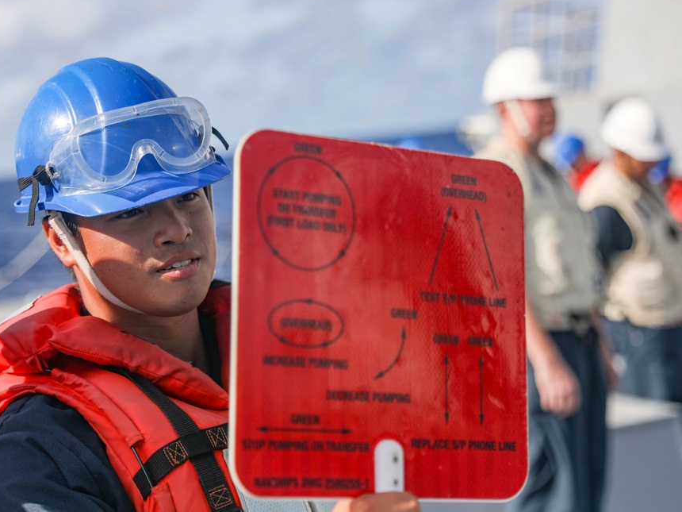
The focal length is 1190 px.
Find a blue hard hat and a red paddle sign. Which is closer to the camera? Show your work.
Blue hard hat: pixel (111, 142), depth ≈ 137.3 cm
Red paddle sign: pixel (376, 321), depth ≈ 119.5 cm
Depths: 119.5 < 137.3
Answer: red paddle sign
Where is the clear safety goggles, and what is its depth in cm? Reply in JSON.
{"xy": [129, 143], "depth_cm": 137.7}
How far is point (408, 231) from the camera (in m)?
1.220
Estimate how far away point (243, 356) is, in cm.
113.3
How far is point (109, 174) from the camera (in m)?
1.368
